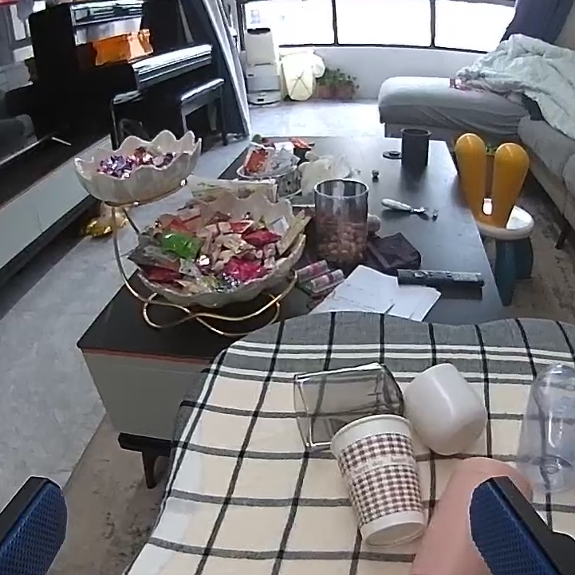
[request] Which way should the patterned paper cup seen at (x=380, y=479) slide to get farther from the centre of the photo, left or right?
[reply] right
[request] To set a cup down as far from the pink cup seen at (x=456, y=543) as possible, which side of the image should it go on, left or right?
[reply] left
[request] Which side edge of the image is the white cup seen at (x=444, y=407) close to, right or left?
[reply] right
[request] Would taping a card over the left half of the image leave the patterned paper cup seen at (x=380, y=479) mostly uncovered?
[reply] yes
[request] Reading the photo right to left like a line of Arabic text, do you come to the pink cup seen at (x=456, y=543) before or after the photo's centre?
[reply] before
